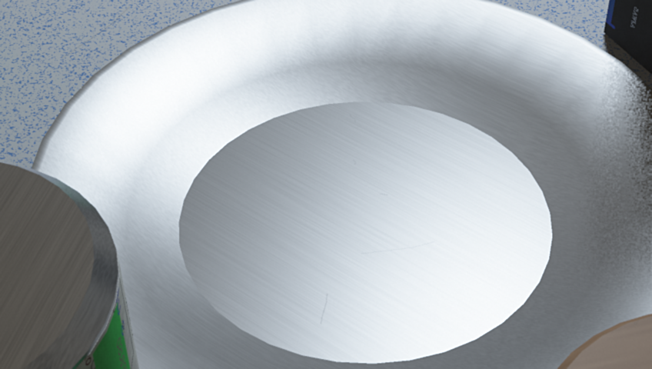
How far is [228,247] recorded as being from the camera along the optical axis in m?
0.373

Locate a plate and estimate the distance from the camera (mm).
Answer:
(366, 186), 393 mm

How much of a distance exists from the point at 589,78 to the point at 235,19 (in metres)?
0.128

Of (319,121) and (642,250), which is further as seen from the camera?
(319,121)

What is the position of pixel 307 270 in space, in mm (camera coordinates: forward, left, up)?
(365, 6, -26)

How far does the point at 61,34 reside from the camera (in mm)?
466

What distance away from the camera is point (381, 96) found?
16.80 inches

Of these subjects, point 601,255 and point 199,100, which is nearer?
point 601,255

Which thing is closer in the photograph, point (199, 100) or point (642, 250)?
point (642, 250)

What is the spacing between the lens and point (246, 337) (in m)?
0.345

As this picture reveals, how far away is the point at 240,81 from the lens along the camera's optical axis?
425 millimetres

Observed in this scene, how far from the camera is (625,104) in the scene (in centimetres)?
39.6

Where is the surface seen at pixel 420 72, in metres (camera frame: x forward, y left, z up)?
(0.430, -0.034, 0.040)

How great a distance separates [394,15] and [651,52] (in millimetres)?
95

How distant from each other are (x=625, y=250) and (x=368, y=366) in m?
0.086

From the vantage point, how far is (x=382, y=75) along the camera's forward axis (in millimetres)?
431

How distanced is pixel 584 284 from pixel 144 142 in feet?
0.498

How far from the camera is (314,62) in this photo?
0.433 meters
